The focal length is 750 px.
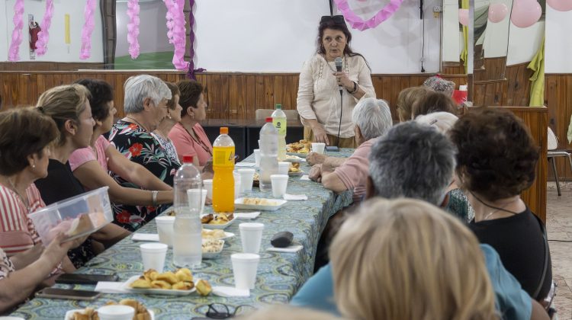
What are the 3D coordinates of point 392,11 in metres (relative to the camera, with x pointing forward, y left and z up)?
(9.14, -1.30, 1.82)

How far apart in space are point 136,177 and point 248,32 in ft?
20.0

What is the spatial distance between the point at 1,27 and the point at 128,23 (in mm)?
1732

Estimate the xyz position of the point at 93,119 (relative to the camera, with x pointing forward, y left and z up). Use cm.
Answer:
(351, 90, 19)

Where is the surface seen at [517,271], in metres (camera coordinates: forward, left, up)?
(2.13, -0.66, -0.32)

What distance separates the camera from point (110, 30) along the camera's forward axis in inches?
412

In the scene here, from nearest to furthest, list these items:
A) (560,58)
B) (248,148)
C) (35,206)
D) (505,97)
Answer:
(35,206) < (505,97) < (248,148) < (560,58)

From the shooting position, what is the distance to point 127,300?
1.77 m

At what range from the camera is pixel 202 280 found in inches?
79.0

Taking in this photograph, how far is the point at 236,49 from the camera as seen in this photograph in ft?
31.8

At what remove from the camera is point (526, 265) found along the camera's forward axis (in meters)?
2.12

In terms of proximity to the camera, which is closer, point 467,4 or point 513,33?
point 513,33

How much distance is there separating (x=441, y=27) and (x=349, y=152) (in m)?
4.43

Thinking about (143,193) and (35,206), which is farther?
(143,193)

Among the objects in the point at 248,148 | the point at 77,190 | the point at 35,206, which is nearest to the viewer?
the point at 35,206

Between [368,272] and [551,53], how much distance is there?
29.3 ft

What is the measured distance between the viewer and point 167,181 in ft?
13.2

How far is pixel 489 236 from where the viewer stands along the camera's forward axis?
216cm

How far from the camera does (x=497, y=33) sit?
6.37 m

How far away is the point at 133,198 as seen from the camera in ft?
12.2

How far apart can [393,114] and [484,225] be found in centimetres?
708

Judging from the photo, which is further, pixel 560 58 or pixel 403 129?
pixel 560 58

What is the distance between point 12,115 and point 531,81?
14.0 ft
